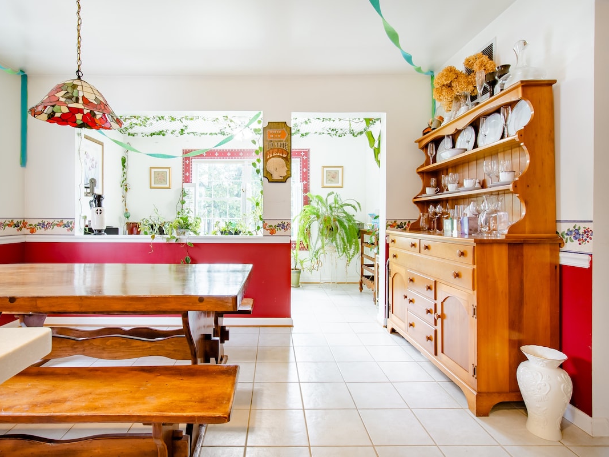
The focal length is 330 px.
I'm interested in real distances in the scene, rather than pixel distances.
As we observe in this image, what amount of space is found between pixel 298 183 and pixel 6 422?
4795 millimetres

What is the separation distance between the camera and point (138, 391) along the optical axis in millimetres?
1292

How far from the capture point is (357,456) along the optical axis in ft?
5.17

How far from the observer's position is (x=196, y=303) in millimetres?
1478

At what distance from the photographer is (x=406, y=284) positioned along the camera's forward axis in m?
2.86

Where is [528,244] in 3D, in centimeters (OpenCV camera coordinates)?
(131, 10, 195)

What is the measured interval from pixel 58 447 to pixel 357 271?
4760 mm

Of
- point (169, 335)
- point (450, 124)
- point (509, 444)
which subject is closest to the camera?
point (509, 444)

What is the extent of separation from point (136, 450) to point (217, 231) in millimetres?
2694

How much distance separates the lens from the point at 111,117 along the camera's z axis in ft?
6.14

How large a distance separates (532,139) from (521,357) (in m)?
1.29

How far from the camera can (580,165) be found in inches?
72.4

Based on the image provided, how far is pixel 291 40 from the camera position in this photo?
2808 mm

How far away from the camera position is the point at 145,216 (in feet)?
18.2

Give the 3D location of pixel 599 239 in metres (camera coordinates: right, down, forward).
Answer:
(1.56, 0.06, 1.76)

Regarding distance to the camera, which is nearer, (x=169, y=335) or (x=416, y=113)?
(x=169, y=335)

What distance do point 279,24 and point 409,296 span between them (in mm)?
2431

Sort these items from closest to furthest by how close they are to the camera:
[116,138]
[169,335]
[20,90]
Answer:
1. [169,335]
2. [20,90]
3. [116,138]

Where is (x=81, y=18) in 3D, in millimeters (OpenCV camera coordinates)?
(-1665, -1568, 2473)

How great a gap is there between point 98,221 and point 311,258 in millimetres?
3082

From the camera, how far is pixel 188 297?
4.83 feet

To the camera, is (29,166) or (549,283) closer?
(549,283)

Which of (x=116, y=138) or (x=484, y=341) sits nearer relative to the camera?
(x=484, y=341)
